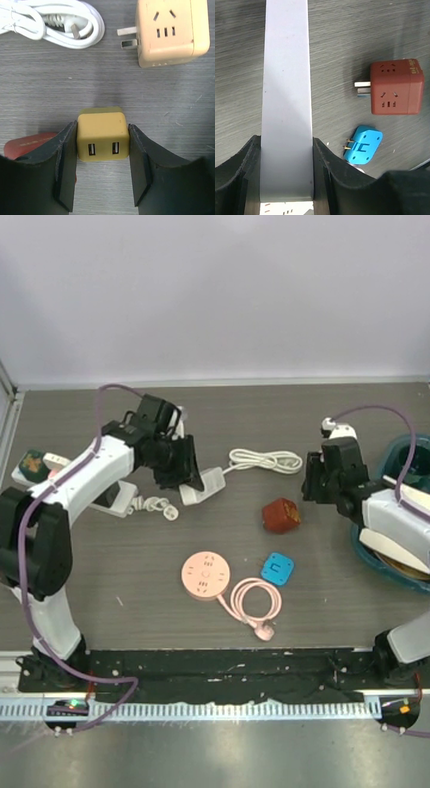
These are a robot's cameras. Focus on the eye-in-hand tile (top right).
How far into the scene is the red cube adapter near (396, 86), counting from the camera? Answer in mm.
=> 247
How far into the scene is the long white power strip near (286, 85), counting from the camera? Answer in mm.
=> 137
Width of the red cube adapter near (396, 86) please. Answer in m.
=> 0.085
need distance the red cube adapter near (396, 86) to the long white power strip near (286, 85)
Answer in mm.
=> 168
